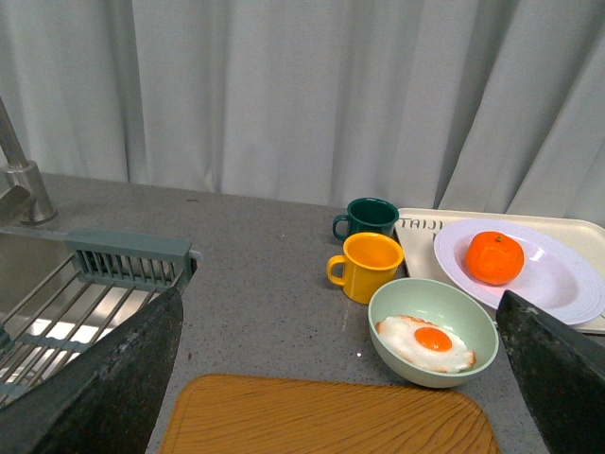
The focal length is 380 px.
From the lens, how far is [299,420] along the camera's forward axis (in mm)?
342

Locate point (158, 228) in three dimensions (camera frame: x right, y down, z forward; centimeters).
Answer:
(-23.6, -0.7, 61.9)

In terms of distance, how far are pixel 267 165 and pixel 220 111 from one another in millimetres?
121

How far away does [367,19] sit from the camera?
21.05 inches

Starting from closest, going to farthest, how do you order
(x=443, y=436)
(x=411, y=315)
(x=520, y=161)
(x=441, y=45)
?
1. (x=443, y=436)
2. (x=411, y=315)
3. (x=441, y=45)
4. (x=520, y=161)

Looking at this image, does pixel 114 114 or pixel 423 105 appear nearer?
pixel 423 105

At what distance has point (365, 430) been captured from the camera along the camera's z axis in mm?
337

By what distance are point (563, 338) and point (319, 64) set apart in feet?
1.83

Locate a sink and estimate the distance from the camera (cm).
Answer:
(57,311), 53.6 cm

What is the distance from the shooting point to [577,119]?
1.824 feet

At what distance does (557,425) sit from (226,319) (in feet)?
1.35

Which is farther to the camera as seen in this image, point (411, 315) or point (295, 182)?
point (295, 182)

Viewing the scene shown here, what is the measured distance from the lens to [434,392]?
0.37 metres

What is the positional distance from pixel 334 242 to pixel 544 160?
0.36 meters

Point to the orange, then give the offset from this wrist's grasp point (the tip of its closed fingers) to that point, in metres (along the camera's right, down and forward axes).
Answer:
(494,257), offset (0.252, 0.016, 0.407)

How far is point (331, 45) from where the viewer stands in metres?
0.55

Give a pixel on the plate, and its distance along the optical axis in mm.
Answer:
[554,284], 541 mm

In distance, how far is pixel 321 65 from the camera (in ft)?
1.85

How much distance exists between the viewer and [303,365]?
40.5 cm

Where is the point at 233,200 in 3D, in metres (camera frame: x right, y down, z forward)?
(-0.127, -0.061, 0.707)
